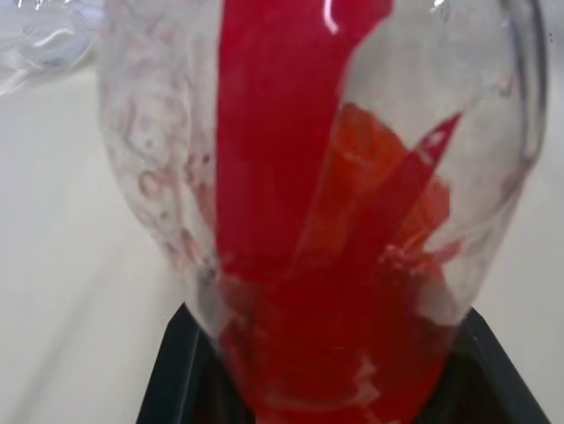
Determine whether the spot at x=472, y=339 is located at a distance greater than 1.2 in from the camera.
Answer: Yes.
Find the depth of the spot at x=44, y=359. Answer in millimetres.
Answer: I'd say 159 mm.
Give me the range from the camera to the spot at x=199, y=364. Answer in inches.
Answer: 2.4 in or so.
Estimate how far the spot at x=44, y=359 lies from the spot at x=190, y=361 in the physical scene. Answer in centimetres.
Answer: The distance is about 13.5 cm.
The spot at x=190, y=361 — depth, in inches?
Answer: 2.4 in.
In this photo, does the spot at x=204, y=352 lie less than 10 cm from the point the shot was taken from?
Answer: Yes.
